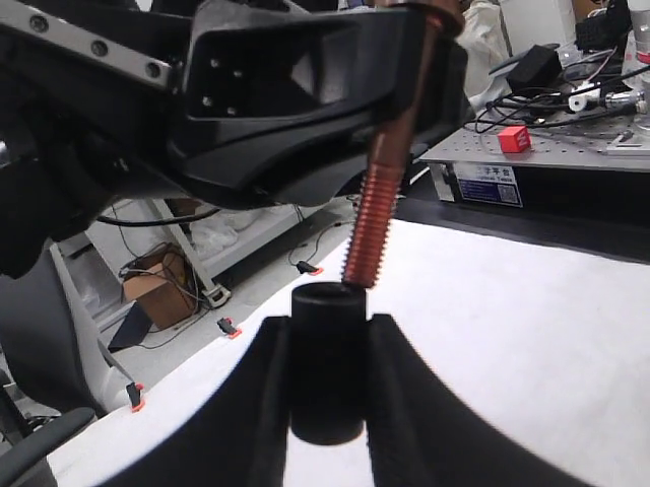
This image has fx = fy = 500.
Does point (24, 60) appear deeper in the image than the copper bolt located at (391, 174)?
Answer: yes
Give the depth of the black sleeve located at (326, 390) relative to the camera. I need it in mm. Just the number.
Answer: 107
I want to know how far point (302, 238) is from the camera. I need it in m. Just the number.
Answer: 3.287
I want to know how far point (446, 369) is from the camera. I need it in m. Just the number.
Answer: 0.506
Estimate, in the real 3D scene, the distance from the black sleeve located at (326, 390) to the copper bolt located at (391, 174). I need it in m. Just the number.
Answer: 0.052
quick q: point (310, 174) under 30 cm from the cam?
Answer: yes
